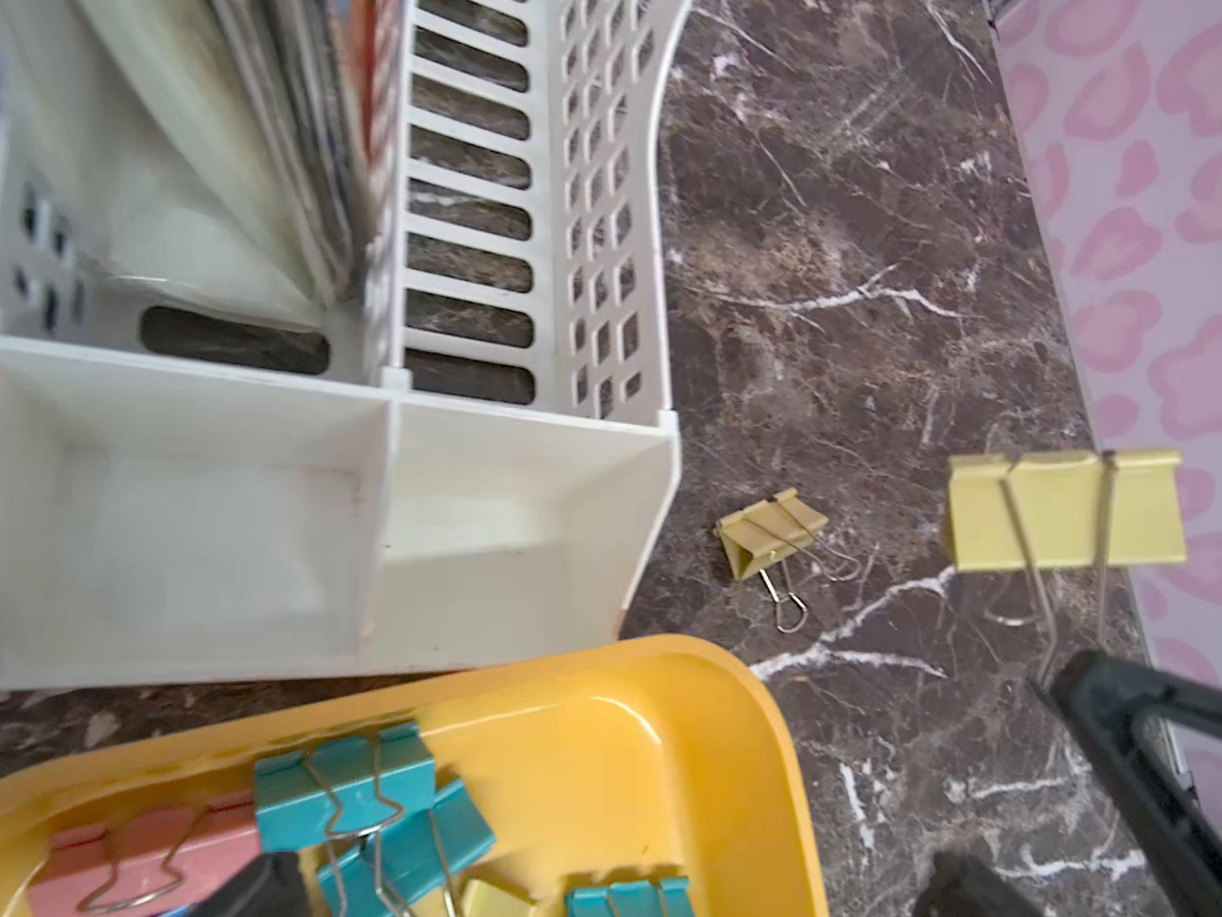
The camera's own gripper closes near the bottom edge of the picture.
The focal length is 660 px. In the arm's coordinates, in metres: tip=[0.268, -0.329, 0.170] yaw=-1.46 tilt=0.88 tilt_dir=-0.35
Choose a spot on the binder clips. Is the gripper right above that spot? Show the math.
Binder clips: pixel (407, 848)
Where the gripper would land: (414, 803)
Error right in the picture ≈ 0.000 m
Error up in the picture ≈ -0.012 m
Picture right, in the arm's axes = (cos(yaw), sin(yaw)) = (cos(-1.46), sin(-1.46)) = (0.111, -0.994)
Picture up, in the arm's axes = (-sin(yaw), cos(yaw)) = (0.994, 0.111)
Move = error right × picture right + error up × picture up = 0.000 × (0.111, -0.994) + (-0.012) × (0.994, 0.111) = (-0.012, -0.001) m
Target = tip + move = (0.268, -0.329) + (-0.012, -0.001) = (0.256, -0.330) m
Distance to move = √((-0.012)² + (-0.001)²) = 0.012 m
Lined up (within 0.02 m)? 0.012 < 0.02, so yes
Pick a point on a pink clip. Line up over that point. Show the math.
Pink clip: pixel (143, 866)
Where the gripper would land: (414, 803)
Error right in the picture ≈ -0.070 m
Error up in the picture ≈ -0.010 m
Picture right, in the arm's axes = (cos(yaw), sin(yaw)) = (cos(-1.46), sin(-1.46)) = (0.111, -0.994)
Picture up, in the arm's axes = (-sin(yaw), cos(yaw)) = (0.994, 0.111)
Move = error right × picture right + error up × picture up = -0.070 × (0.111, -0.994) + (-0.010) × (0.994, 0.111) = (-0.018, 0.068) m
Target = tip + move = (0.268, -0.329) + (-0.018, 0.068) = (0.250, -0.261) m
Distance to move = √((-0.018)² + 0.068²) = 0.070 m
Lined up already (within 0.02 m)? 0.070 ≥ 0.02, so no
